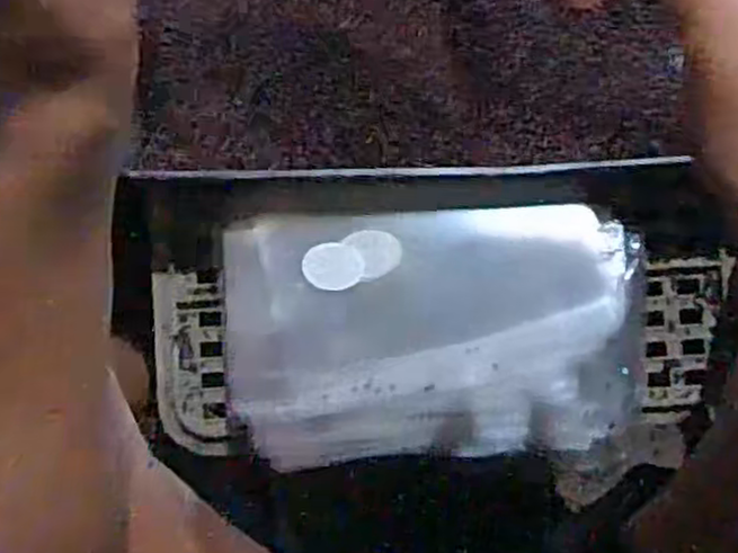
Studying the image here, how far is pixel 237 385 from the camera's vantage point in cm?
52.9

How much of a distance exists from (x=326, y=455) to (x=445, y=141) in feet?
0.707

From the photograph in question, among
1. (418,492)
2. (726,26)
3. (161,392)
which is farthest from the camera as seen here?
(161,392)

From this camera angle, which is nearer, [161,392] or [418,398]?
[418,398]

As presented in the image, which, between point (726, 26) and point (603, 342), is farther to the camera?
point (603, 342)

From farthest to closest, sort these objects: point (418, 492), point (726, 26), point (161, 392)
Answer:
point (161, 392) > point (418, 492) > point (726, 26)

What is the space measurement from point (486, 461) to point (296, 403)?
123 millimetres

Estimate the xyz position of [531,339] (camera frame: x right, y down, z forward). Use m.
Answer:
(0.104, 0.041, 0.518)

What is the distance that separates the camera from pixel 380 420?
512mm

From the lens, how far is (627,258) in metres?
0.508

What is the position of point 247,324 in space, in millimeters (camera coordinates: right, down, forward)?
(-78, 31, 534)

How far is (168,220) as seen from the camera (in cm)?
57.6

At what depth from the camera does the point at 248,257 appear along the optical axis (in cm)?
53.9

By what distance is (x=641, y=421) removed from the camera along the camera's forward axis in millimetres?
511

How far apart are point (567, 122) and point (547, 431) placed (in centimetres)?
19.9

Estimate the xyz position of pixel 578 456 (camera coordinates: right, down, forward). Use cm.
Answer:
(13.0, 11.2, 49.9)

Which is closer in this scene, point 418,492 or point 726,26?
point 726,26

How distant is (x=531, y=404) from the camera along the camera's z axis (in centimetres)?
50.8

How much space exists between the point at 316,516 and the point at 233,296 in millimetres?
149

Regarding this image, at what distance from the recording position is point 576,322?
0.512 meters

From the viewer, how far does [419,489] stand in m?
0.496

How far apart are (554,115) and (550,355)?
15.5 cm

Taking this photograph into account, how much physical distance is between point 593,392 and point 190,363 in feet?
0.886
